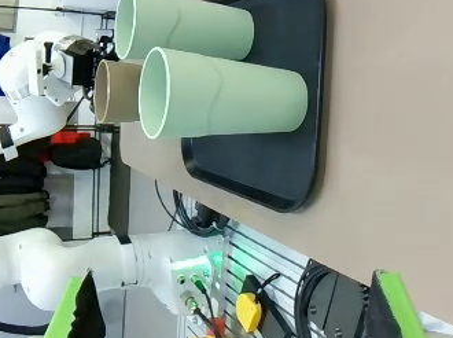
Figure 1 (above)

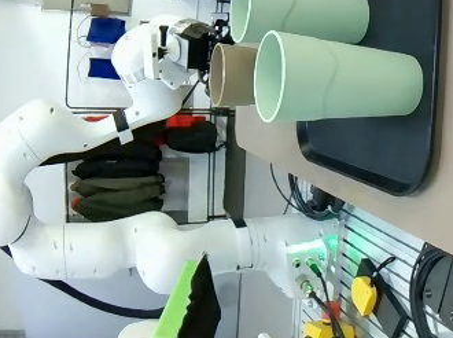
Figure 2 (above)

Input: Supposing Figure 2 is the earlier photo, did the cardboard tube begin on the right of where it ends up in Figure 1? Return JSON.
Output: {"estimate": "yes"}
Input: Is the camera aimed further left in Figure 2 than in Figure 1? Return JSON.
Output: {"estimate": "yes"}
